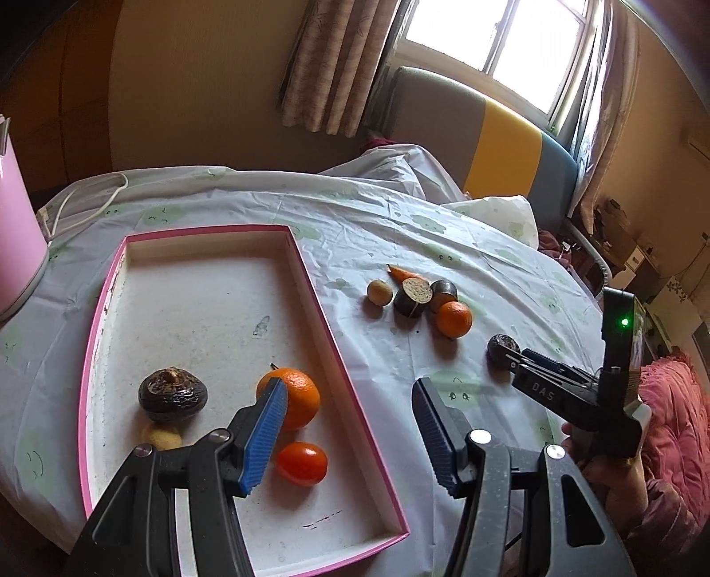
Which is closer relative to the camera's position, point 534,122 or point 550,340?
point 550,340

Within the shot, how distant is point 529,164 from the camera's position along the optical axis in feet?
3.134

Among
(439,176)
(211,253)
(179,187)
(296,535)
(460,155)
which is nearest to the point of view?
(296,535)

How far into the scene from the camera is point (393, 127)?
85.3 centimetres

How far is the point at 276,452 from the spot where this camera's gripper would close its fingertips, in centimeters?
8.2

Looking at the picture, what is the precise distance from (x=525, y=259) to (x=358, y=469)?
1.732 ft

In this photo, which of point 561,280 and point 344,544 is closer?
point 344,544

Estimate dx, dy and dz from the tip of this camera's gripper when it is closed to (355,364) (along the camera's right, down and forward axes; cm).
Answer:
(0.6, 1.0, 9.5)

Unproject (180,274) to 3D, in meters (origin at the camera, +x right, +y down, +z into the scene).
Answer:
(-0.167, -0.035, 0.234)

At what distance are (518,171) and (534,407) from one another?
1208 millimetres

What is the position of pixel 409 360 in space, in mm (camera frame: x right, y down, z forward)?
(56, 46, 246)

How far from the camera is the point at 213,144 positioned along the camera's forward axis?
1014 millimetres

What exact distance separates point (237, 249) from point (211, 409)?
17.5cm

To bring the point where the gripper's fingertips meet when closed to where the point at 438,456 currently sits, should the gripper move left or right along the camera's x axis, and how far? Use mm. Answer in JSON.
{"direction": "right", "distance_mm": 30}

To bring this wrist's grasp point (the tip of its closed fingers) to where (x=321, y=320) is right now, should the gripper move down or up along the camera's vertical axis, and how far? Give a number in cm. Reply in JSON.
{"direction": "up", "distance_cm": 2.7}

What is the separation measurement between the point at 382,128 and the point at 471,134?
0.372 metres

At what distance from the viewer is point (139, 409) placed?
0.143m

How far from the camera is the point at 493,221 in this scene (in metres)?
0.641

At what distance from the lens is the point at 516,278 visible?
416 millimetres

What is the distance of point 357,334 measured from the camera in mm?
250

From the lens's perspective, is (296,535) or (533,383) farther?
(533,383)

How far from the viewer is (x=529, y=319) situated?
348 mm

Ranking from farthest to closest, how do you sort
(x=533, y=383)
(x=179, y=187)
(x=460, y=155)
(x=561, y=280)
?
(x=460, y=155) → (x=561, y=280) → (x=179, y=187) → (x=533, y=383)

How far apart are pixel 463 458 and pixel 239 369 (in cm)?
17.1

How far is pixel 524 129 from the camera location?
852 mm

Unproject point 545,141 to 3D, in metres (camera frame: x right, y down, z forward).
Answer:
(0.963, -0.830, 0.884)

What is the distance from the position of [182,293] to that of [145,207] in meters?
0.205
